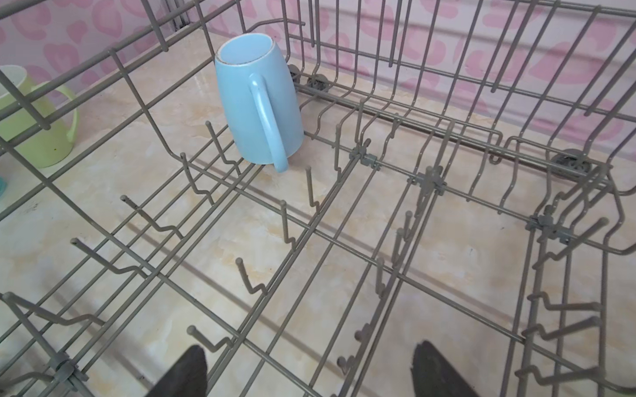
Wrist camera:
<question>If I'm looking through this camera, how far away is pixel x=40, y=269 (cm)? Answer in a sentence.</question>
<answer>Pixel x=40, y=269 appears at a camera distance of 31 cm.</answer>
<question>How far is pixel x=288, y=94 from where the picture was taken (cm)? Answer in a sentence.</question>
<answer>From the viewpoint of this photo, pixel x=288, y=94 is 29 cm away.</answer>
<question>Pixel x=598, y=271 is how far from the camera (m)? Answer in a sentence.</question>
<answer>The range from the camera to pixel x=598, y=271 is 0.30 m.</answer>
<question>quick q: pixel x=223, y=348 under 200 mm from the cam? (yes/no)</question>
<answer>no</answer>
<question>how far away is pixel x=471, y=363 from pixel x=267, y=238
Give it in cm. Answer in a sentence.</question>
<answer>The real-world distance between pixel x=267, y=238 and pixel x=471, y=363 is approximately 21 cm.</answer>
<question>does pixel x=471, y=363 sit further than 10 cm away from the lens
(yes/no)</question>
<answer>yes</answer>
